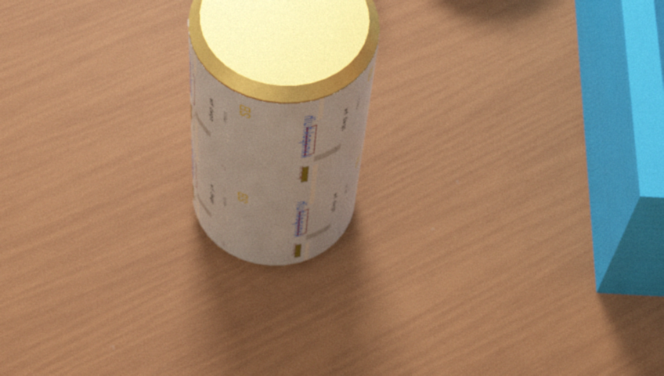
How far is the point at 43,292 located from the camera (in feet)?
1.961

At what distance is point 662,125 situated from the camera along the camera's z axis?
567 mm

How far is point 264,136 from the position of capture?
20.76 inches

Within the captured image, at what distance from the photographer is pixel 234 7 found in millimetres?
524

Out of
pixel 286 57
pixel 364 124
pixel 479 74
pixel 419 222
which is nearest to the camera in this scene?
pixel 286 57

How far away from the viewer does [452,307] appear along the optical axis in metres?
0.606

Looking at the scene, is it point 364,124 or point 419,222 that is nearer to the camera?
point 364,124

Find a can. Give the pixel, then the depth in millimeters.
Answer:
[279, 121], 519 millimeters

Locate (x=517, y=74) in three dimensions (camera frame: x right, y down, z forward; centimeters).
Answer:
(8.1, -5.0, 66.8)

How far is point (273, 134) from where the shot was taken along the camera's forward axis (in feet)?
1.724

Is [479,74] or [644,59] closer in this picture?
[644,59]

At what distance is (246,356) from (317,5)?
0.476 ft

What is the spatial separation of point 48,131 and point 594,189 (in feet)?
0.747

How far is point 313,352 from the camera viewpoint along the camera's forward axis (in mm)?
592

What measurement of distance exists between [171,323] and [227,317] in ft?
0.071

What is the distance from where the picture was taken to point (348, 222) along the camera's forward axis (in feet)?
2.014

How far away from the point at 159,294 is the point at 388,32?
0.535ft

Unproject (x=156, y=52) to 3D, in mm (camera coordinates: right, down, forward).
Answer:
(-76, -59, 662)
